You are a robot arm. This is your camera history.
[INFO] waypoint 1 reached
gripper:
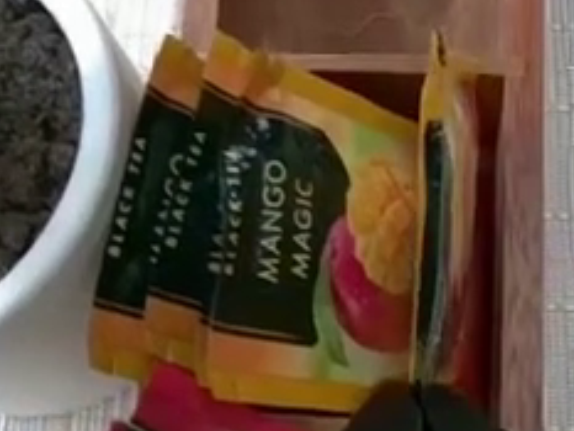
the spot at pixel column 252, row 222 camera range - 14.9 centimeters
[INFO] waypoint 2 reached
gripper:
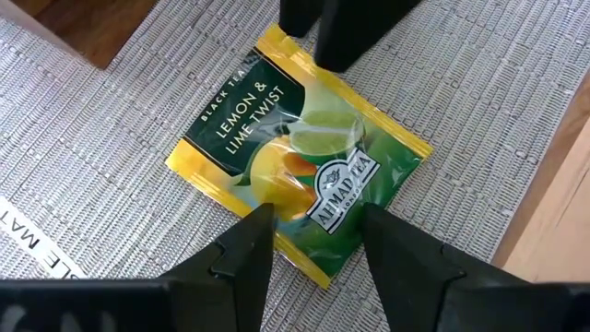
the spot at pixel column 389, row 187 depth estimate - 11.0 centimeters
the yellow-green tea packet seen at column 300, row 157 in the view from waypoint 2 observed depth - 10.9 centimeters
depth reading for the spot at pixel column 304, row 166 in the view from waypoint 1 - 15.5 centimeters
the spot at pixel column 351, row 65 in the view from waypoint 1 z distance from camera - 17.1 centimeters
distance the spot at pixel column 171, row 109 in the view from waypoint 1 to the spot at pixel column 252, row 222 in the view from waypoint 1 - 3.0 centimeters
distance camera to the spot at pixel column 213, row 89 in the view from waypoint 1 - 16.1 centimeters
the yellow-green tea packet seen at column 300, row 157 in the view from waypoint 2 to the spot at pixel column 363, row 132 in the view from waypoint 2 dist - 2.6 centimeters
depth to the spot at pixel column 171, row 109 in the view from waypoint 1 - 16.1 centimeters
